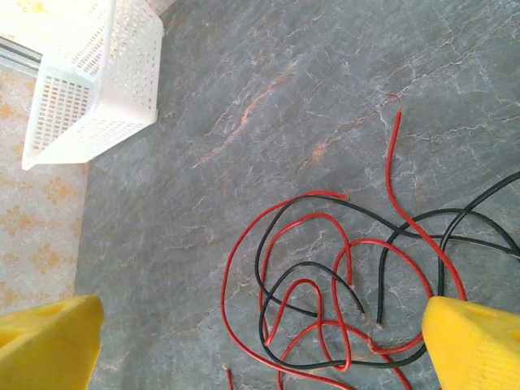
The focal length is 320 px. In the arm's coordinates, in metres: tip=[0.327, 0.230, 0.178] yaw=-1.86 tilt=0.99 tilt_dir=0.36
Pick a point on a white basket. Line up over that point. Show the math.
White basket: at (112, 54)
Going straight down, the gripper lands at: (429, 294)
Error right in the image: about -0.311 m
Error up in the image: about 0.292 m
Image right, in the arm's axes = (cos(yaw), sin(yaw)) = (cos(-1.86), sin(-1.86)) = (-0.285, -0.958)
Image up, in the arm's axes = (-sin(yaw), cos(yaw)) = (0.958, -0.285)
Move = error right * image right + error up * image up = -0.311 * (-0.285, -0.958) + 0.292 * (0.958, -0.285) = (0.368, 0.215) m
New position = tip + move = (0.327, 0.230) + (0.368, 0.215) = (0.695, 0.445) m
Distance to move = sqrt(0.368^2 + 0.215^2) = 0.426 m
Lined up before moving (within 0.02 m)? 0.426 >= 0.02, so no
